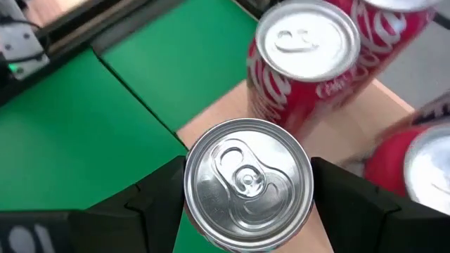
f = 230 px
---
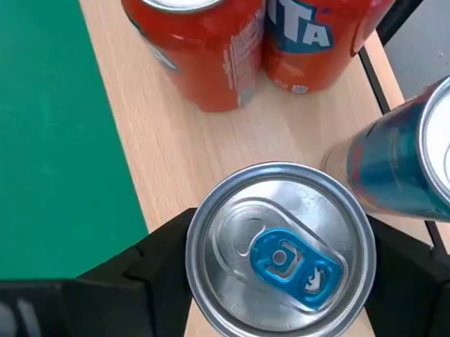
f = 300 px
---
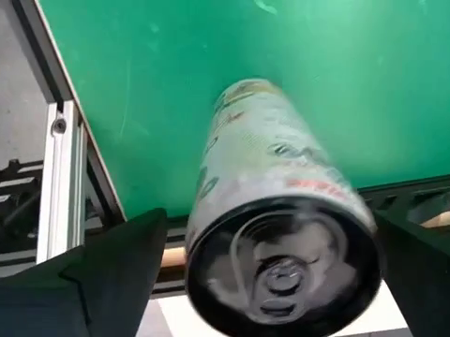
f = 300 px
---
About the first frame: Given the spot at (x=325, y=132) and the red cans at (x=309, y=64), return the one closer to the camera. The red cans at (x=309, y=64)
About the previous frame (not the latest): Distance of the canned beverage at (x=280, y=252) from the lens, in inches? Roughly 3.1 inches
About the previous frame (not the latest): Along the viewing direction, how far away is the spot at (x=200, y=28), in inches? Roughly 5.0 inches
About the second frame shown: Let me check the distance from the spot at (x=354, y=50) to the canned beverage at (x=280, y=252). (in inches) Roughly 5.5 inches
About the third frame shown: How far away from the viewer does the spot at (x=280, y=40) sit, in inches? Roughly 7.6 inches
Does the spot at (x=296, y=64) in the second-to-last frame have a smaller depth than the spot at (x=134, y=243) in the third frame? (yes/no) No
